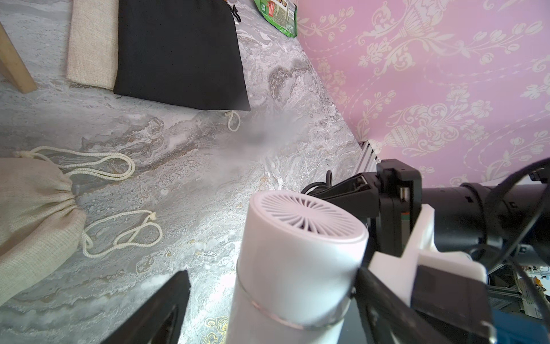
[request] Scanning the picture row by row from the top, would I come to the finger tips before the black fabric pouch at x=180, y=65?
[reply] nope
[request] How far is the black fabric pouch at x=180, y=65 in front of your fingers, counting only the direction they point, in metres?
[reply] roughly 0.312m
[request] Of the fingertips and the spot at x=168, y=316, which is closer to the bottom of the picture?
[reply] the spot at x=168, y=316
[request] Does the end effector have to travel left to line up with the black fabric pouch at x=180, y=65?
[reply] yep
